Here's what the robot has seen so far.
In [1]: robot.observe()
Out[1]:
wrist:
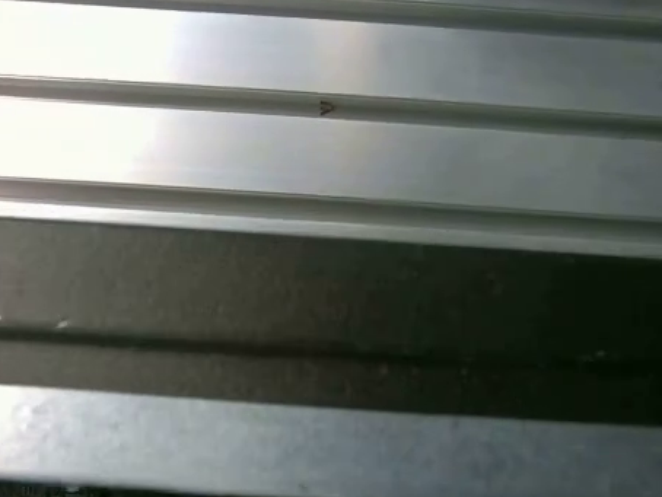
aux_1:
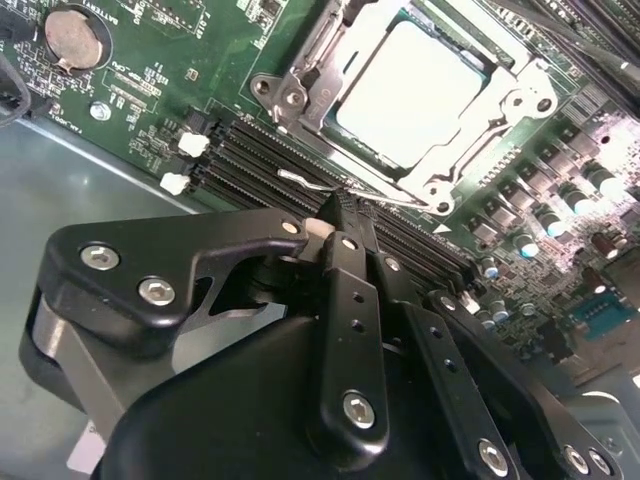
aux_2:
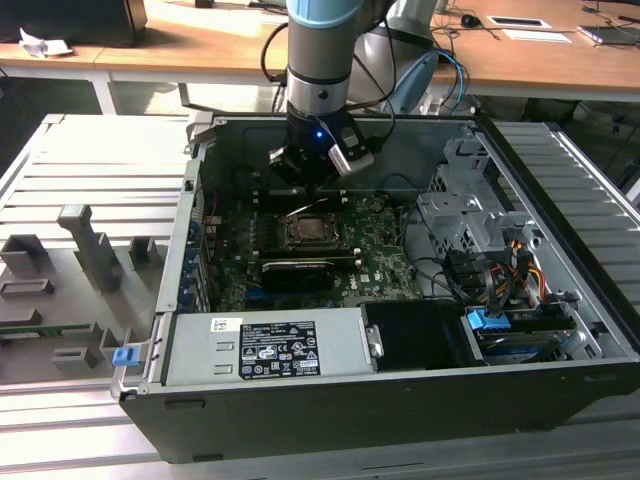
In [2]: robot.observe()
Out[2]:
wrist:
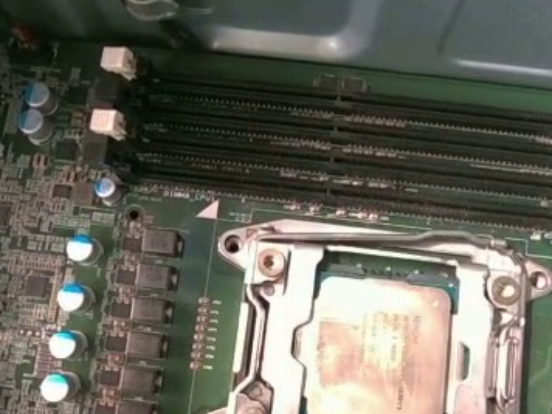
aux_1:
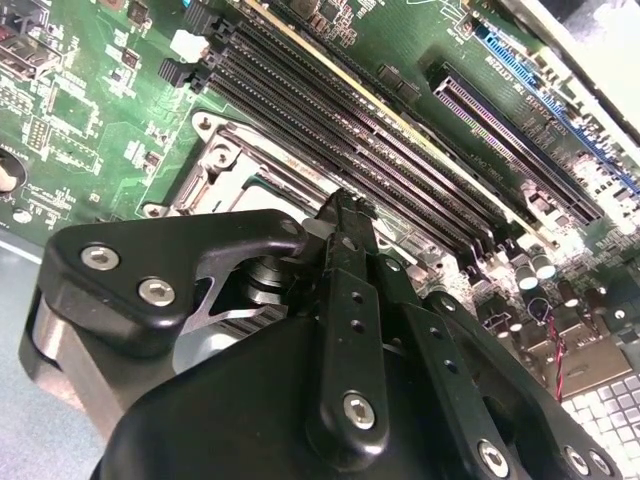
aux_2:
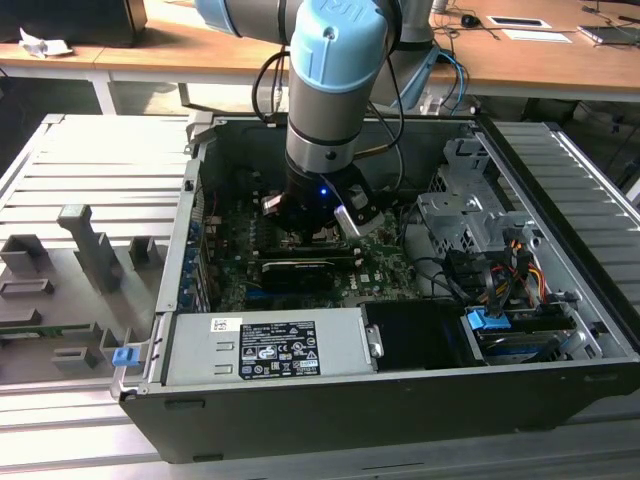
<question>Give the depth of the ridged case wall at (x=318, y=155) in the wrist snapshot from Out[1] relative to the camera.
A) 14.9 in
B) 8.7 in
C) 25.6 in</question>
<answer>B) 8.7 in</answer>
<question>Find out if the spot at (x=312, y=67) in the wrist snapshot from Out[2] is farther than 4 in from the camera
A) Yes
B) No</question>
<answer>A) Yes</answer>
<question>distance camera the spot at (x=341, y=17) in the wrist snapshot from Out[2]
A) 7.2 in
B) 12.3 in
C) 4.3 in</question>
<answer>A) 7.2 in</answer>
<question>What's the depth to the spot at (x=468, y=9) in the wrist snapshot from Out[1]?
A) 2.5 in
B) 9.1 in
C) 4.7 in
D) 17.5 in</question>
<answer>B) 9.1 in</answer>
